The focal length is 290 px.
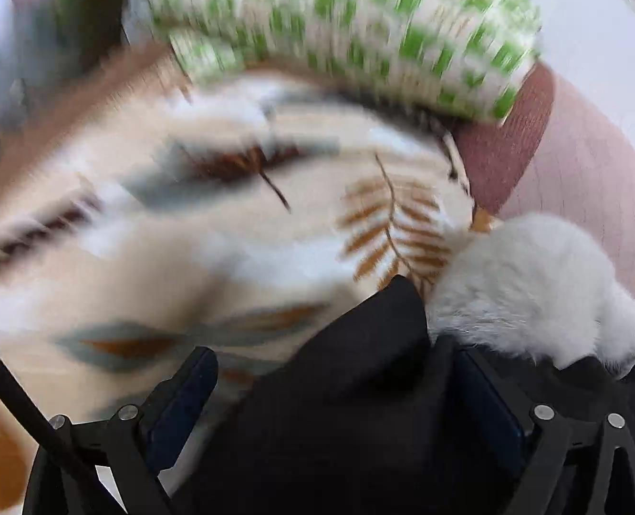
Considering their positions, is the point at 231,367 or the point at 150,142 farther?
the point at 150,142

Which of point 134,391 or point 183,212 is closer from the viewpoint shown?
point 134,391

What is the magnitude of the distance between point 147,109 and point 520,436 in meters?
0.402

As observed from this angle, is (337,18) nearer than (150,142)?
Yes

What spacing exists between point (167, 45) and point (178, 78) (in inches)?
3.14

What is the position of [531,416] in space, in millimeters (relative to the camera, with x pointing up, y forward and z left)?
(-44, 56, -58)

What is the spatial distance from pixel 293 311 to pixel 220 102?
0.257 metres

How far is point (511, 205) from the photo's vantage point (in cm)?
30.7

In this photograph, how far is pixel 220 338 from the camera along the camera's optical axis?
16.1 centimetres

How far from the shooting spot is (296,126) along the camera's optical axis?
11.06 inches

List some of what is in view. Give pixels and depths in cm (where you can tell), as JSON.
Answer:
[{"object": "leaf-patterned blanket", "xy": [194, 254], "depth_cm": 19.1}, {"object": "white fur collar", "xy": [543, 282]}, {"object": "green-and-white checked folded cloth", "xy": [347, 20], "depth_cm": 19.6}, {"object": "black coat", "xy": [352, 425]}]

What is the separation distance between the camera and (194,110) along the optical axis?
0.914 feet

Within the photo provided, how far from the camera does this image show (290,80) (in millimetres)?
297

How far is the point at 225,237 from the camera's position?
0.666ft

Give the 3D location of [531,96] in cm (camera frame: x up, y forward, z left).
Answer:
(21.2, 26.1, -27.0)

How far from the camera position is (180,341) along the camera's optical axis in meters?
0.152

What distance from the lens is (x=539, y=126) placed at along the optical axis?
0.258 metres

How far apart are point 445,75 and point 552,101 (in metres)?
0.221
